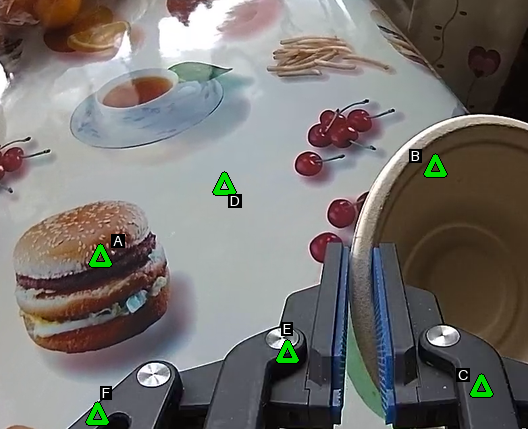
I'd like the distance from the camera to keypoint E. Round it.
3 inches
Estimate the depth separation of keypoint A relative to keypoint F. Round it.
6 inches
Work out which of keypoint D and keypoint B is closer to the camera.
keypoint B
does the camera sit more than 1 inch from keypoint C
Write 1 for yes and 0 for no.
1
